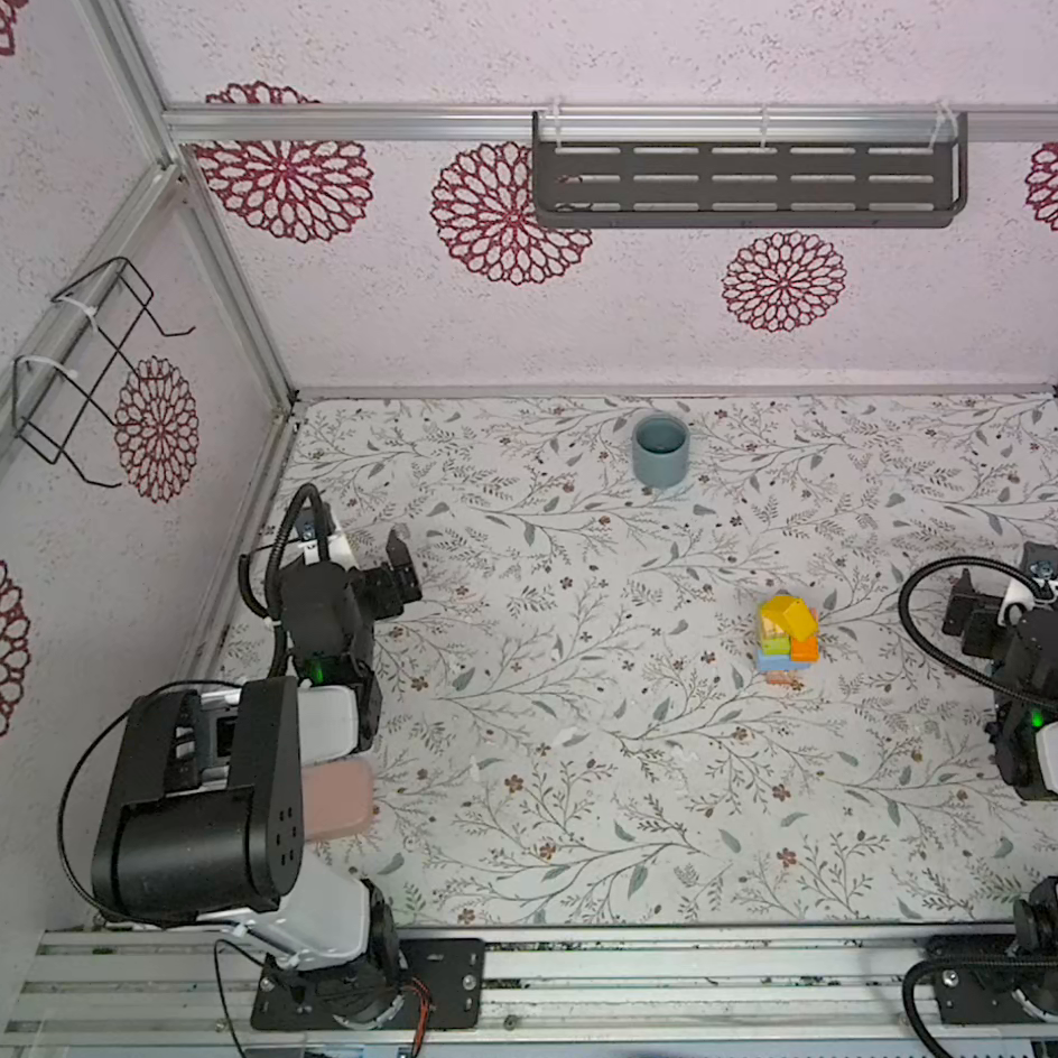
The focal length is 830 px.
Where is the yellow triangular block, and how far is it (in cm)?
(790, 616), 88.3 cm
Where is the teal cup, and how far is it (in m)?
(660, 445), 1.116 m
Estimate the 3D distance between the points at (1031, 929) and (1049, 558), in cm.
32.4
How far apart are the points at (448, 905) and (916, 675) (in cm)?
55.4
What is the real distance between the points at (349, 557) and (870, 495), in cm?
66.9
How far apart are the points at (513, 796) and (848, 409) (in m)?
0.71
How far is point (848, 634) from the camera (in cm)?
98.8
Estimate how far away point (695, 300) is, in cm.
117.5
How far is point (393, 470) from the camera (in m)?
1.15
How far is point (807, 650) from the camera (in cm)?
89.4
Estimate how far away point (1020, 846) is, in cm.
83.6
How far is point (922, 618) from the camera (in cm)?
100.4
